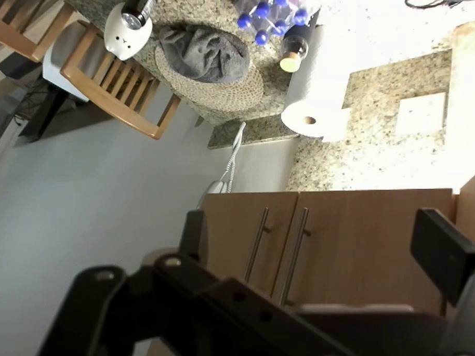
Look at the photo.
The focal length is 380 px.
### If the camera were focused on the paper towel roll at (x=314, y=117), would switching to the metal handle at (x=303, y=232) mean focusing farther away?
No.

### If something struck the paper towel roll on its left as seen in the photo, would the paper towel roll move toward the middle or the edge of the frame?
The edge.

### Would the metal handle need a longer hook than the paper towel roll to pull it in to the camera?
No.

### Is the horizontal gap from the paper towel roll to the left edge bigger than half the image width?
Yes.

